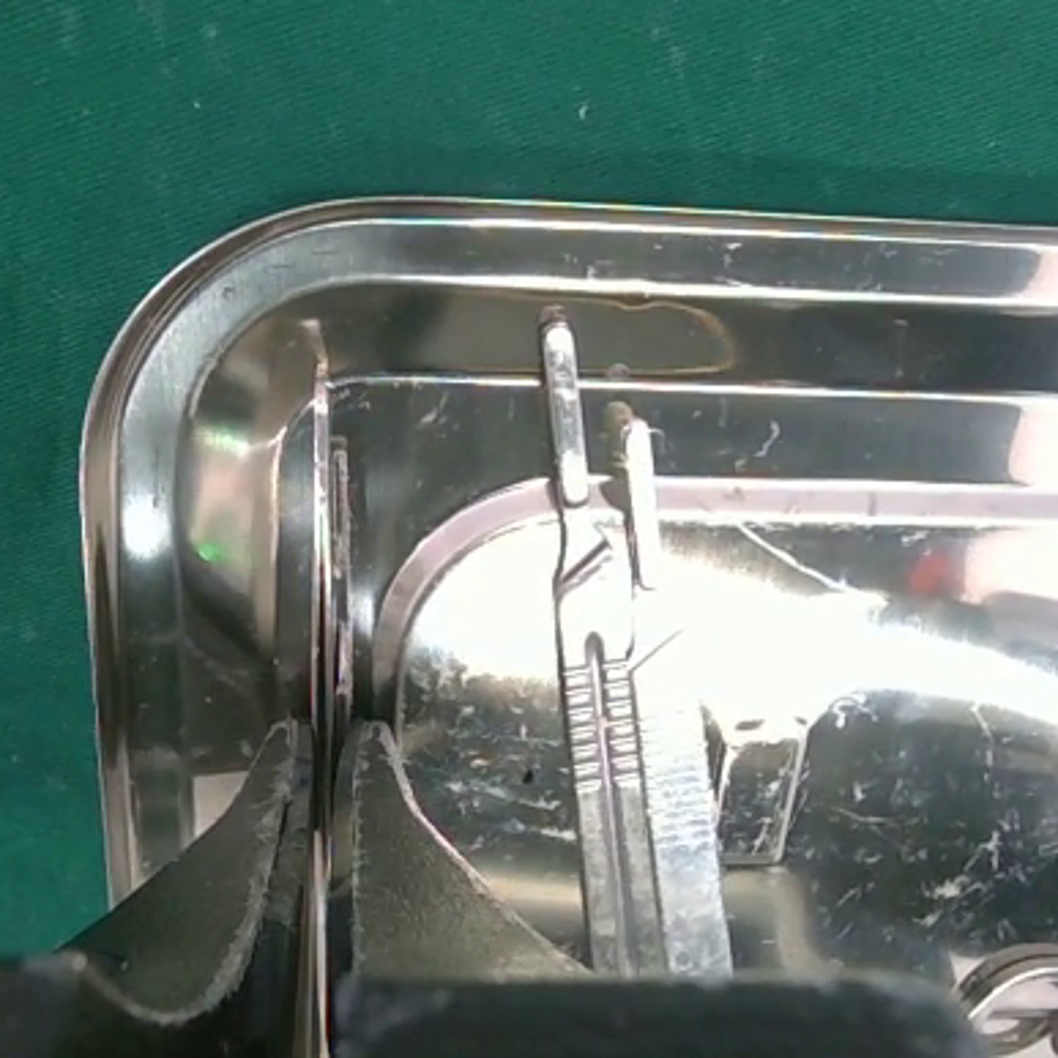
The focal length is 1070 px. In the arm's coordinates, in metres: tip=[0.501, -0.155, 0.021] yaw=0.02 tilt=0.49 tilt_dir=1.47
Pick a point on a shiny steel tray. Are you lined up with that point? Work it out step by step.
Shiny steel tray: pixel (955, 452)
Spot straight below the gripper: (339, 733)
Offset right in the image ≈ 0.082 m
Offset up in the image ≈ 0.039 m
Image right, in the arm's axes = (cos(yaw), sin(yaw)) = (cos(0.02), sin(0.02)) = (1.000, 0.020)
Image up, in the arm's axes = (-sin(yaw), cos(yaw)) = (-0.020, 1.000)
Move = offset right · image right + offset up · image up = 0.082 · (1.000, 0.020) + 0.039 · (-0.020, 1.000) = (0.081, 0.041) m
Goal = tip + move = (0.501, -0.155) + (0.081, 0.041) = (0.582, -0.114) m
Length of the move = √(0.081² + 0.041²) = 0.091 m
Lined up (within 0.02 m)? 0.091 ≥ 0.02, so no
